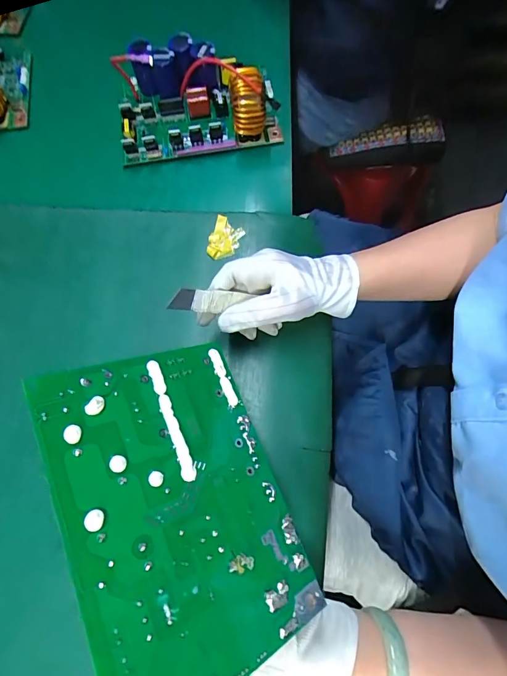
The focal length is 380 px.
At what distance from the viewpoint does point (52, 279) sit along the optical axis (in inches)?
15.94

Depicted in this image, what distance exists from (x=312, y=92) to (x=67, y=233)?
506 millimetres

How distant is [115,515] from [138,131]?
43.3 cm

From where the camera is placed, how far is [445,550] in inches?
15.39

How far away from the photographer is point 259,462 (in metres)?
0.277

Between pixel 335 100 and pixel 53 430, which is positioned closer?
pixel 53 430

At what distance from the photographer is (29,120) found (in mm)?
485

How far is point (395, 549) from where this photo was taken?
0.411 meters

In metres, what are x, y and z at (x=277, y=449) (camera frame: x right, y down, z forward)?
(0.022, 0.103, 0.353)

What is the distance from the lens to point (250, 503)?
0.856 ft

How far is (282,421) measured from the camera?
0.362 meters

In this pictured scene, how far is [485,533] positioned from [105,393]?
0.997 feet

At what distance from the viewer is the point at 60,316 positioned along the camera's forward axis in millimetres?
390

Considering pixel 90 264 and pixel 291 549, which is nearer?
pixel 291 549

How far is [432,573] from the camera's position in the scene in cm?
39.5

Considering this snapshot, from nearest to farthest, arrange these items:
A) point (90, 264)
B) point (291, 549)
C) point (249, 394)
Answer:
point (291, 549)
point (249, 394)
point (90, 264)

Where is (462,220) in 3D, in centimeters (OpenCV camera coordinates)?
(21.5, -12.1, 39.4)

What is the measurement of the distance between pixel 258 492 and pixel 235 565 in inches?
1.86

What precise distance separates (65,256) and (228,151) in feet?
0.745

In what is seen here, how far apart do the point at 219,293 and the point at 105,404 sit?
5.39 inches

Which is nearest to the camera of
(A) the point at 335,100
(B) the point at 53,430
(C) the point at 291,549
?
(B) the point at 53,430

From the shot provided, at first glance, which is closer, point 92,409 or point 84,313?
point 92,409

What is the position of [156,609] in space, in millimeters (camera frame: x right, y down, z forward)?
(-52, 147, 207)
